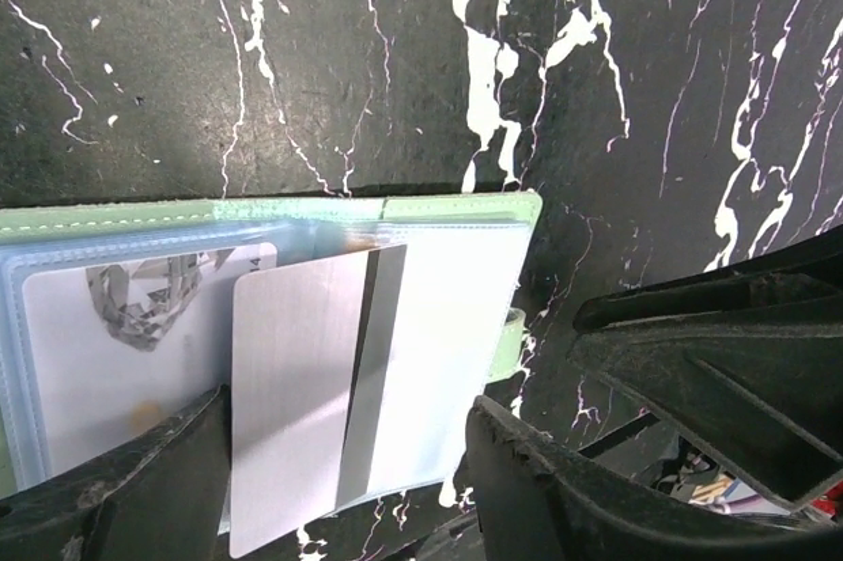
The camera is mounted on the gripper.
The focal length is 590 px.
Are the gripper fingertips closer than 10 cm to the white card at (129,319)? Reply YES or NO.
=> YES.
